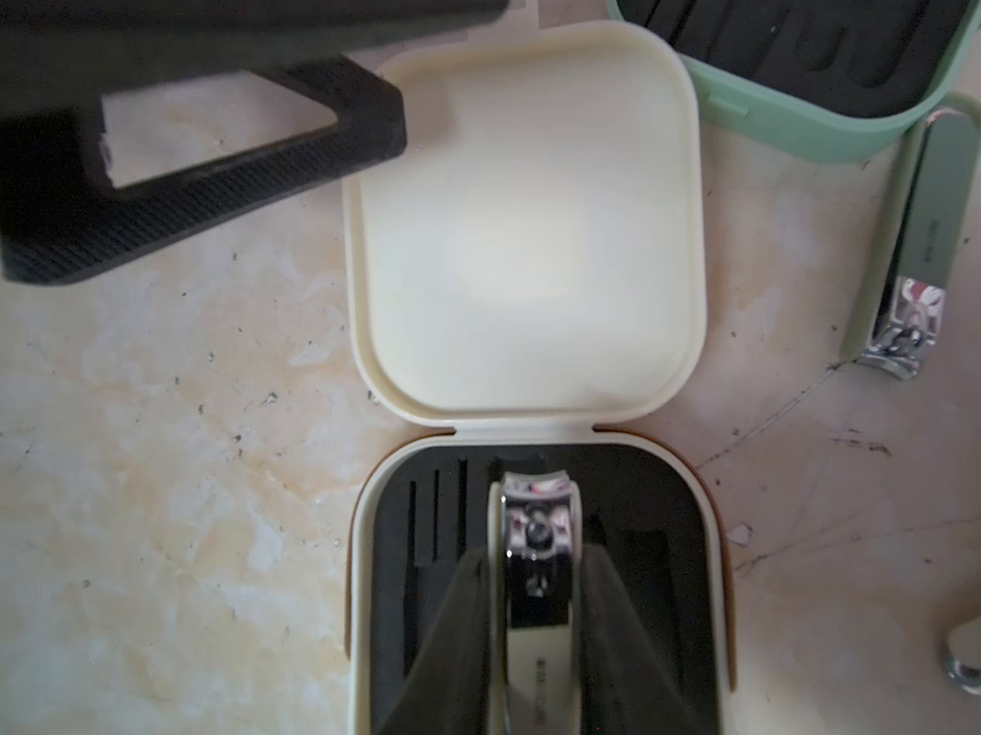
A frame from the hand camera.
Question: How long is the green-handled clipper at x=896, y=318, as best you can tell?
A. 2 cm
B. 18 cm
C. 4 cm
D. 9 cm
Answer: D

